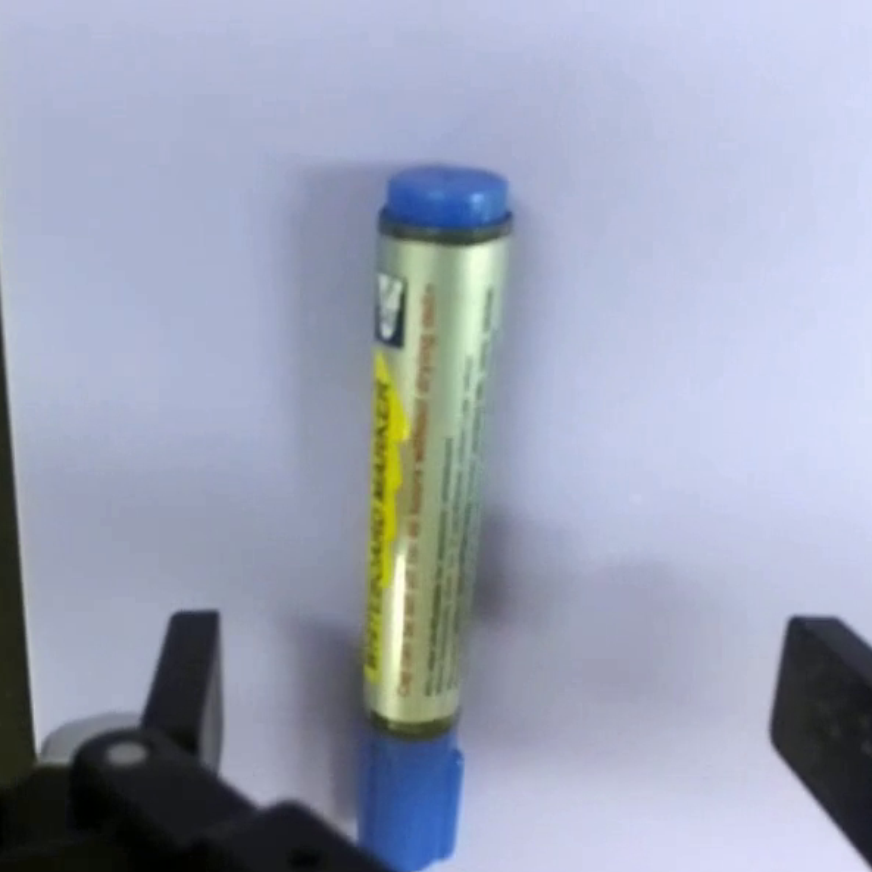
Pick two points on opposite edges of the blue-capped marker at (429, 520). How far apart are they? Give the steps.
Physical size: about 1.9 cm
Edge pixels: (369, 516), (479, 525)
Size in the image = sqrt((479 - 369)^2 + (525 - 516)^2) = 110 px
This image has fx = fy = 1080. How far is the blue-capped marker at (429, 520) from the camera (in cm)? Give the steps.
Distance from the camera = focal length * physical size / size in the image = 1080 * 1.9 / 110 = 18.7 cm
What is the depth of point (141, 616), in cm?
20.1
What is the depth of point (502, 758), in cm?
22.1
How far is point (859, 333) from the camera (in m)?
0.176
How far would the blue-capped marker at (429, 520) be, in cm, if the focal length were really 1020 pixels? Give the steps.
Distance from the camera = focal length * physical size / size in the image = 1020 * 1.9 / 110 = 17.6 cm
